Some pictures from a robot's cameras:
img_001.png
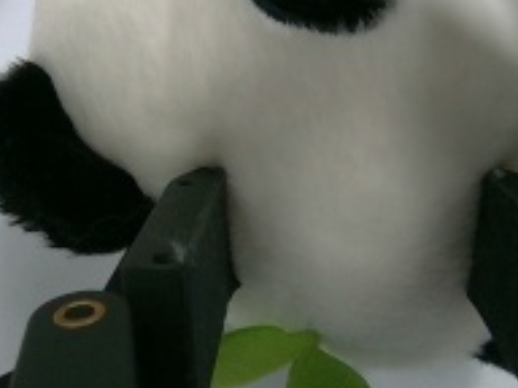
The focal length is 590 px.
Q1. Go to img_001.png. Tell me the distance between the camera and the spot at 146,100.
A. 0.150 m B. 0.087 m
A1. B

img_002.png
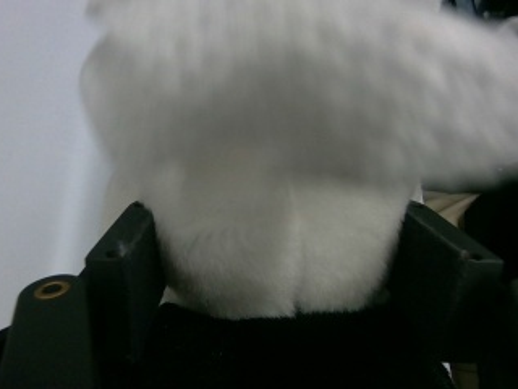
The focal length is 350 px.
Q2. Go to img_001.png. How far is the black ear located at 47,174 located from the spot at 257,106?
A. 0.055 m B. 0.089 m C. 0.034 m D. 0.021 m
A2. C

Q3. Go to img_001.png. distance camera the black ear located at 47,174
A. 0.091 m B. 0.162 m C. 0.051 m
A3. A

